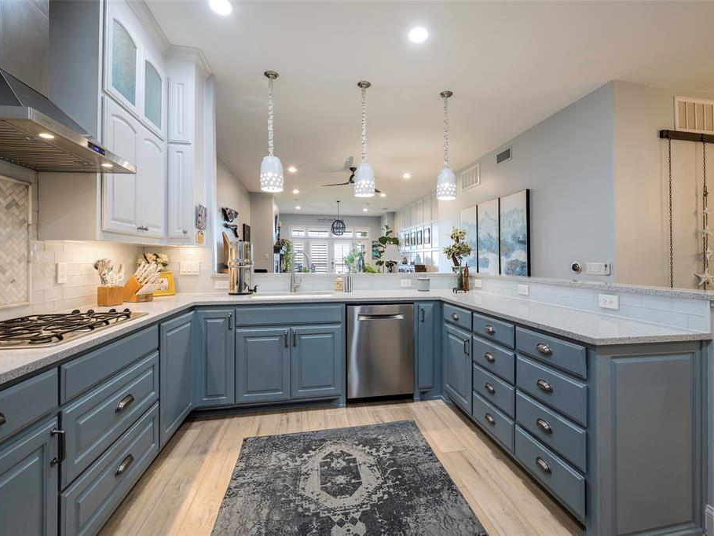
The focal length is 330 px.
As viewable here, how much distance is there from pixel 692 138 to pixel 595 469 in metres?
3.39

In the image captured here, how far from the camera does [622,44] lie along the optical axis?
2369mm

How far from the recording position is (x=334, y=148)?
186 inches

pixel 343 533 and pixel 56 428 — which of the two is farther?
pixel 343 533

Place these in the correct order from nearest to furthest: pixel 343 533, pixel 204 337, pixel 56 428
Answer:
pixel 56 428
pixel 343 533
pixel 204 337

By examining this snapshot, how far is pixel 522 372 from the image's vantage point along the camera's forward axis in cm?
173

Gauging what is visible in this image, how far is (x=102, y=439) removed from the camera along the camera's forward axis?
1.40 m

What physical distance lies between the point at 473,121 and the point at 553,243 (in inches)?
64.1

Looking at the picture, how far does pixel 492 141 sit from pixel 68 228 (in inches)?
176

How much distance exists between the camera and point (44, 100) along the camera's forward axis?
5.13 ft

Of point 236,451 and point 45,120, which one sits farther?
point 236,451

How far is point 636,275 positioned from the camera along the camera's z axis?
113 inches

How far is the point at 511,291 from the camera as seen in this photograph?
275 centimetres

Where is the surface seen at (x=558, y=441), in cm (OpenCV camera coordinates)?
(92, 79, 149)

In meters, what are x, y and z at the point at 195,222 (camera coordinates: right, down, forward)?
(-1.30, -0.37, 2.76)

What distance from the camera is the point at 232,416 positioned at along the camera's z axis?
262 centimetres

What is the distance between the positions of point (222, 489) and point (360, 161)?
182 inches

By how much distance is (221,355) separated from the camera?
252cm

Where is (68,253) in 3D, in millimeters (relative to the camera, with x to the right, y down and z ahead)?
(-1762, -89, 2105)

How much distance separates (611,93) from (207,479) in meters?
4.23

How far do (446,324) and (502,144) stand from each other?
301cm

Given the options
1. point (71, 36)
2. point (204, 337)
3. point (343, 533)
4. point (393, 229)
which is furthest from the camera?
point (393, 229)

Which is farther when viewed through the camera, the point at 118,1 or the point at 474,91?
the point at 474,91
